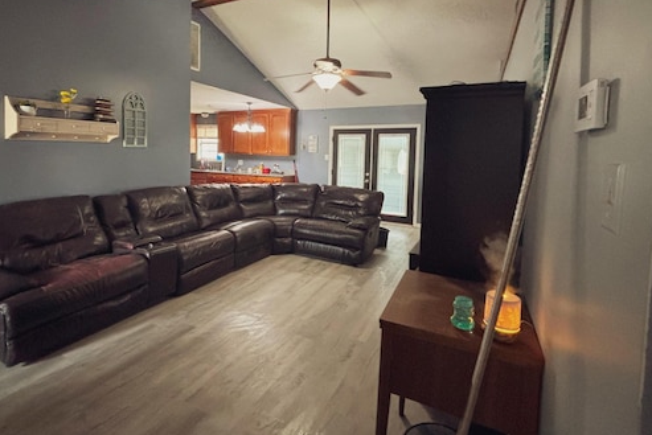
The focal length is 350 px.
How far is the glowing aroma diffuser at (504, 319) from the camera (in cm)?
116.4
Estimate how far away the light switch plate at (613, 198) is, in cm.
68.8
